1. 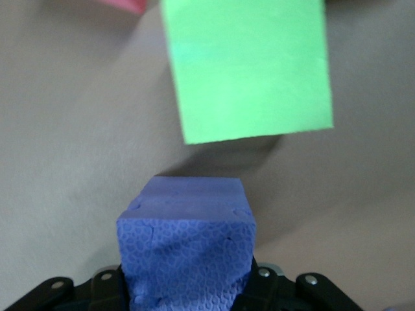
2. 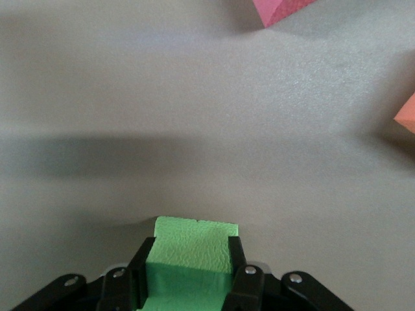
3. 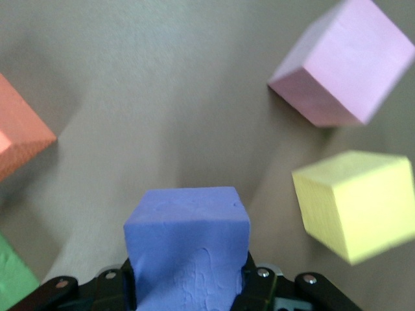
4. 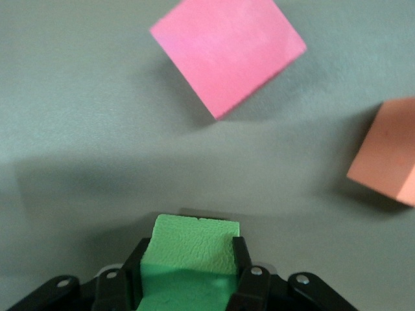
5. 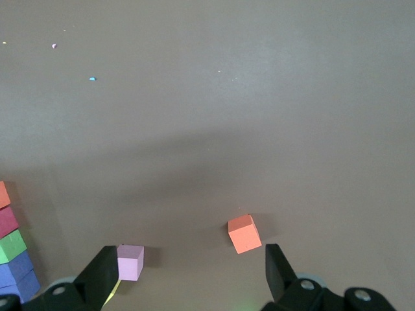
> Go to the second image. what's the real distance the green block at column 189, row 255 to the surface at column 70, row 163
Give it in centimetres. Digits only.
11.2
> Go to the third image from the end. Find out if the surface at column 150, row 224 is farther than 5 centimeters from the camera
yes
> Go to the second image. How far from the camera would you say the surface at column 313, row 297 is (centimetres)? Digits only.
9.5
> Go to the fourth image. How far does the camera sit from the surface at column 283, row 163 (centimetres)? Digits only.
19.2
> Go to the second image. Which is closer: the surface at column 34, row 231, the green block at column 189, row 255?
green block at column 189, row 255
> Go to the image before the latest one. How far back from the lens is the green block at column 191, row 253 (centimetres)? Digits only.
13.5
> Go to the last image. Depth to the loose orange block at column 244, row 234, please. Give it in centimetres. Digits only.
57.6
